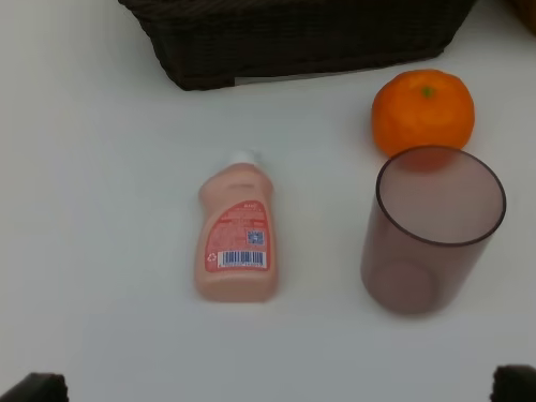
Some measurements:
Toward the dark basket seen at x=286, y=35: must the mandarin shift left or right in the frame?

Left.

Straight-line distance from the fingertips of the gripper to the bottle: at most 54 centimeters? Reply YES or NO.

YES.

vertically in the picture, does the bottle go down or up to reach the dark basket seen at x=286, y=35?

Up.

